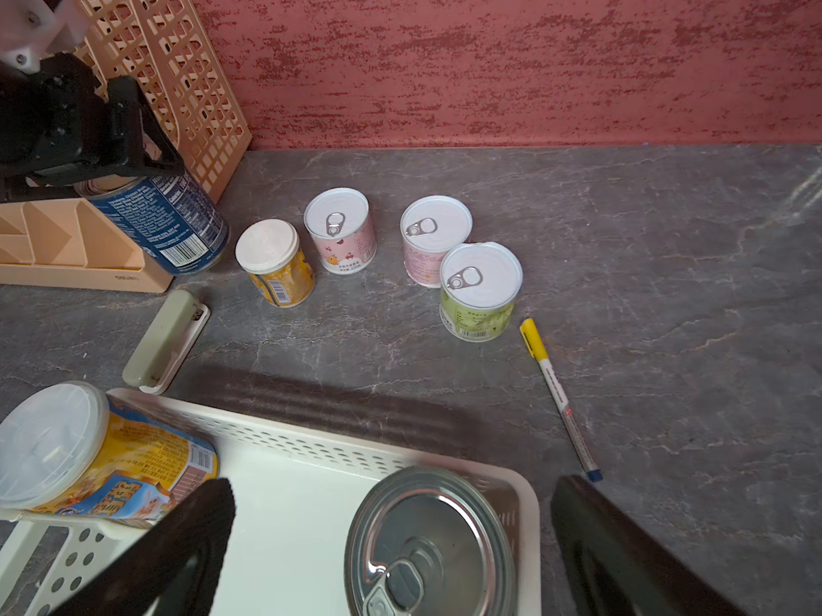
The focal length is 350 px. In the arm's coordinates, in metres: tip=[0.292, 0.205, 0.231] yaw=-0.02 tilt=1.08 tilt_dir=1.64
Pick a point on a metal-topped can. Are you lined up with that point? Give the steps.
Metal-topped can: pixel (428, 544)
Where the gripper would land if lowered straight down: (420, 530)
Gap right in the picture ≈ 0.003 m
Gap up in the picture ≈ -0.006 m
Picture right, in the arm's axes = (cos(yaw), sin(yaw)) = (cos(-0.02), sin(-0.02)) = (1.000, -0.020)
Picture up, in the arm's axes = (-sin(yaw), cos(yaw)) = (0.020, 1.000)
Move = gap right * picture right + gap up * picture up = 0.003 * (1.000, -0.020) + (-0.006) * (0.020, 1.000) = (0.003, -0.006) m
New position = tip + move = (0.292, 0.205) + (0.003, -0.006) = (0.295, 0.199) m
Length of the move = sqrt(0.003^2 + (-0.006)^2) = 0.007 m
Lined up (within 0.02 m)? 0.007 < 0.02, so yes
